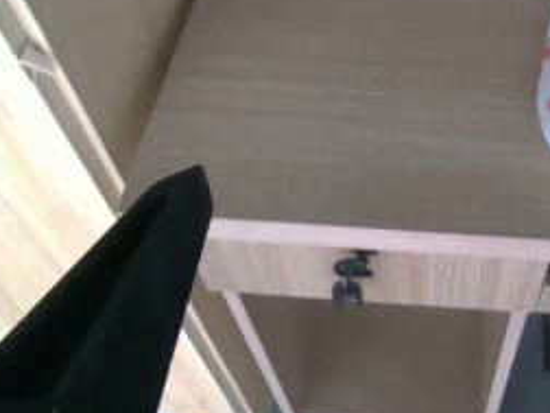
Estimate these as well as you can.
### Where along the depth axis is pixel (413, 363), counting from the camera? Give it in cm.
About 102.0 centimetres from the camera.

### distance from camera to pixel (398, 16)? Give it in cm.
Maybe 60.2 centimetres.

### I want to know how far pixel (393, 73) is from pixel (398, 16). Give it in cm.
They're about 6.6 centimetres apart.

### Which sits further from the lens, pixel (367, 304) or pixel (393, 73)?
Pixel (367, 304) is more distant.

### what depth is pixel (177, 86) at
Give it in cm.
Looks like 58.5 centimetres.

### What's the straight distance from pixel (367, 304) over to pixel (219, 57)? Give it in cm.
They're about 57.6 centimetres apart.

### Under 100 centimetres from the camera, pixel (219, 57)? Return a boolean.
True

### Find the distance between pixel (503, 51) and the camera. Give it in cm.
56.5 centimetres.

